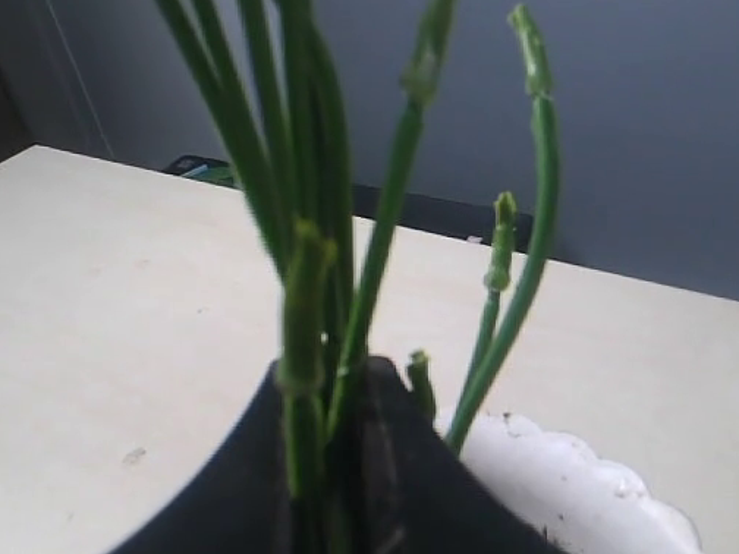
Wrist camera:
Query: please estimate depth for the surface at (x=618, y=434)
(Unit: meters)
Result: Maybe 0.384 meters.
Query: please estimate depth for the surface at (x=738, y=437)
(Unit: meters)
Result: Maybe 0.370 meters.
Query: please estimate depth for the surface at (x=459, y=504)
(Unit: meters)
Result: Maybe 0.078 meters.
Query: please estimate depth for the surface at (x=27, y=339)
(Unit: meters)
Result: Maybe 0.521 meters.
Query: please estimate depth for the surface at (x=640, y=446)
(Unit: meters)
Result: Maybe 0.376 meters.
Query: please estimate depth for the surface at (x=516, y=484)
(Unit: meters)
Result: Maybe 0.176 meters.
